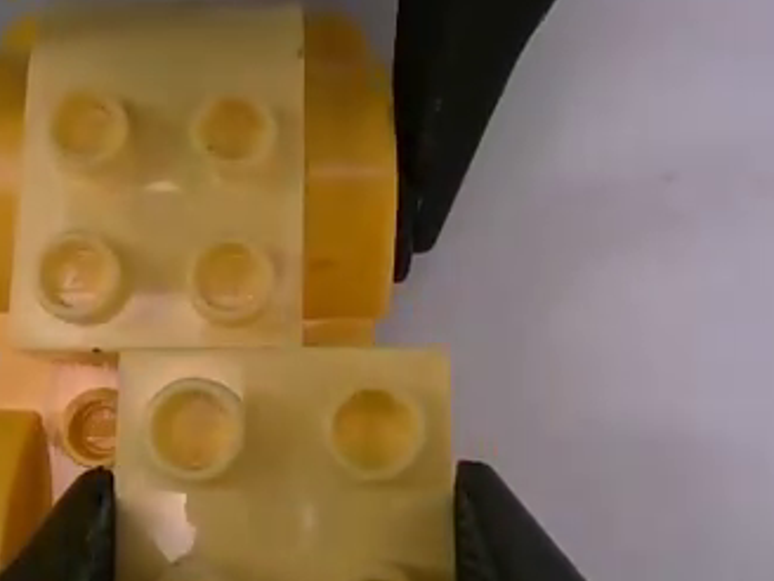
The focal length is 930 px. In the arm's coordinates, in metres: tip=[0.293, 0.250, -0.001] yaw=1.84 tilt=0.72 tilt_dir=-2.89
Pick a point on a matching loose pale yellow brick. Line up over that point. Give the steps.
Matching loose pale yellow brick: at (281, 551)
Where the gripper would land: (290, 522)
Offset right in the image ≈ -0.001 m
Offset up in the image ≈ -0.002 m
Image right, in the arm's axes = (cos(yaw), sin(yaw)) = (cos(1.84), sin(1.84)) = (-0.266, 0.964)
Image up, in the arm's axes = (-sin(yaw), cos(yaw)) = (-0.964, -0.266)
Move = offset right · image right + offset up · image up = -0.001 · (-0.266, 0.964) + (-0.002) · (-0.964, -0.266) = (0.002, 0.000) m
Goal = tip + move = (0.293, 0.250) + (0.002, 0.000) = (0.295, 0.250) m
Length of the move = √(0.002² + 0.000²) = 0.002 m
Lined up to begin with (within 0.02 m)? 0.002 < 0.02, so yes
